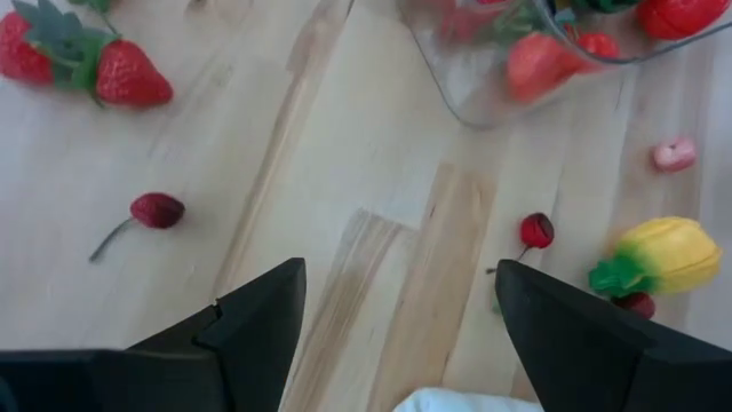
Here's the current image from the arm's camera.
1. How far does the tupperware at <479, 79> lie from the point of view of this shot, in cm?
Maybe 25.6 cm.
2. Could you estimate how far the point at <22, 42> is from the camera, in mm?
I'd estimate 169 mm.
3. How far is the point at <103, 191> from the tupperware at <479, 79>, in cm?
Best guess: 24.0 cm.
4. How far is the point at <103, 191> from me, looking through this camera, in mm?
194 mm from the camera.
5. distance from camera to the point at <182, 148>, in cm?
Maybe 20.6 cm.
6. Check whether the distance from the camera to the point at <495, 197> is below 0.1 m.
No
